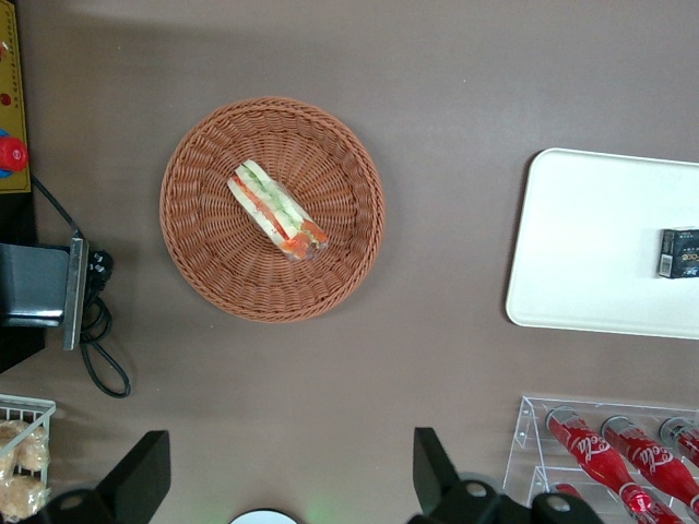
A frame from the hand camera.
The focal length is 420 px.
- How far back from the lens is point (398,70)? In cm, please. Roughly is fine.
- It's 57 cm away.
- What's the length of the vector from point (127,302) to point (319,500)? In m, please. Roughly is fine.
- ~0.45 m
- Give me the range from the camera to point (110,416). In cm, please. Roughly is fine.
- About 66 cm from the camera.
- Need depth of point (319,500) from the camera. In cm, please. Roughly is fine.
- It's roughly 71 cm from the lens.
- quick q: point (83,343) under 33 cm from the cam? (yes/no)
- no
